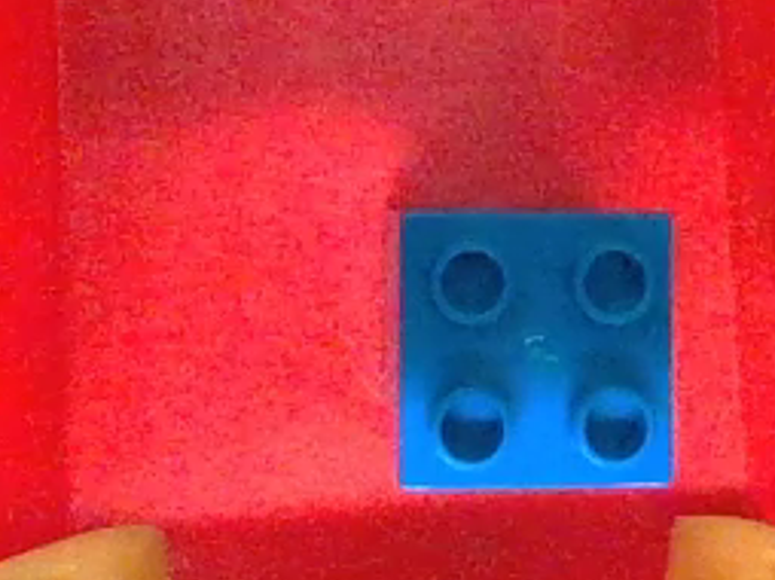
### What gripper opening do I need for the blue brick at column 532, row 312 (cm)? Return JSON.
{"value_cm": 3.1}

### How far is the blue brick at column 532, row 312 from me, looking through this camera (cm)? Return JSON.
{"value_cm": 13.6}

